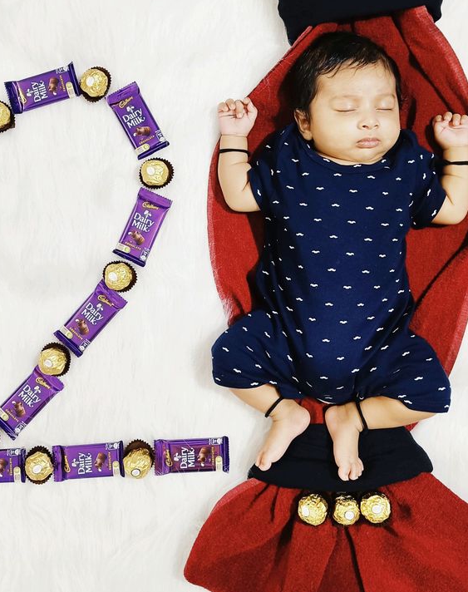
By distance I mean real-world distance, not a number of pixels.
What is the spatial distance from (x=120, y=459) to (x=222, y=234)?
418 millimetres

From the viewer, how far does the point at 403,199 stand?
3.43ft

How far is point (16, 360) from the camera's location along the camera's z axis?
1161mm

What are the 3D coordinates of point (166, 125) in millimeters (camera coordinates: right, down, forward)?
(-114, -289, 1128)

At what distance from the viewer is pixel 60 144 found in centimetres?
113

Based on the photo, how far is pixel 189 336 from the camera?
45.4 inches

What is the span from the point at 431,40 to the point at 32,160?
0.68 metres

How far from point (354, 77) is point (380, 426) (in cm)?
53

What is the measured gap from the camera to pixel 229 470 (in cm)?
117

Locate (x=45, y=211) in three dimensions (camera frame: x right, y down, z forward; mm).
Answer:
(-320, -143, 1139)

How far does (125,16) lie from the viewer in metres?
1.12

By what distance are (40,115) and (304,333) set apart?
1.89 ft

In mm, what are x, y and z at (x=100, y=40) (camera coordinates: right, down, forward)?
(-227, -434, 1125)

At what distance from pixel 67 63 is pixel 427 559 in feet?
3.28

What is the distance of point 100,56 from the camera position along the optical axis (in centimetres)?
113

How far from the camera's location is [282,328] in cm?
108

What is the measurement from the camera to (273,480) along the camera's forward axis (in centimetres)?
109

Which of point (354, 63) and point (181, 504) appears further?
point (181, 504)

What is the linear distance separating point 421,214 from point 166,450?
22.6 inches
